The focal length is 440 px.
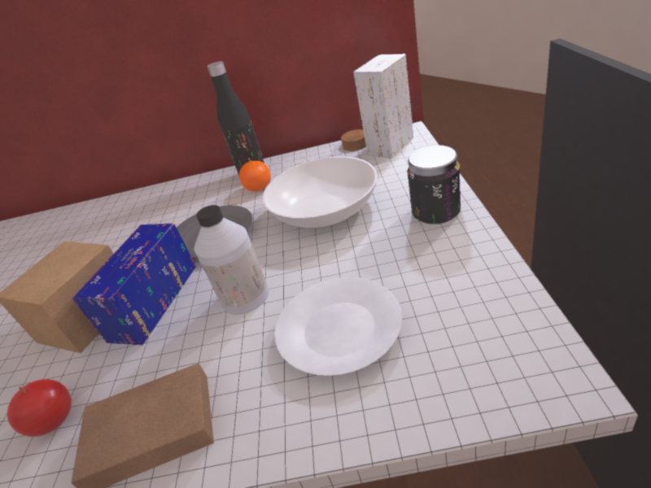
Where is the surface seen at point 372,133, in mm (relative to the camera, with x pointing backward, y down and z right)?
(-854, -214, 91)

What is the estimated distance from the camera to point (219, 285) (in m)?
0.567

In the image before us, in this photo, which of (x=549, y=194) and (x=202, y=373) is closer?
(x=202, y=373)

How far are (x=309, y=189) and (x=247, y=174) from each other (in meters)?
0.126

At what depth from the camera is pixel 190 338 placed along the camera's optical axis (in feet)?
1.900

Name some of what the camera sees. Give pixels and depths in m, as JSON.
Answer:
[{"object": "bowl", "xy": [321, 191], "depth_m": 0.803}, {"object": "plate", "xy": [338, 326], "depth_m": 0.535}, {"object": "cylinder", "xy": [353, 140], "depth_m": 0.913}, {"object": "box", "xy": [54, 294], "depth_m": 0.561}]

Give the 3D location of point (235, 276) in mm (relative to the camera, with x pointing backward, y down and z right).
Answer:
(-558, 41, -114)

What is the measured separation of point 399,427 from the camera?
1.382 feet

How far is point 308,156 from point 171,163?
12.65 inches

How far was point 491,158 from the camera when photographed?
258.7 cm

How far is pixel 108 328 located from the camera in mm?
580

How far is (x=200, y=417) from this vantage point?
44.4 centimetres

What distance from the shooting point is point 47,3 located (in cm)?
80.5

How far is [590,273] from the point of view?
37.50 inches

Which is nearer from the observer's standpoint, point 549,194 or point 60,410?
point 60,410

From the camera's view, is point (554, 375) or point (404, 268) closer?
point (554, 375)

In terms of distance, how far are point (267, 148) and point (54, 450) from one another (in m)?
0.704

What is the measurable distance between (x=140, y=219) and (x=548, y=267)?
3.288 ft
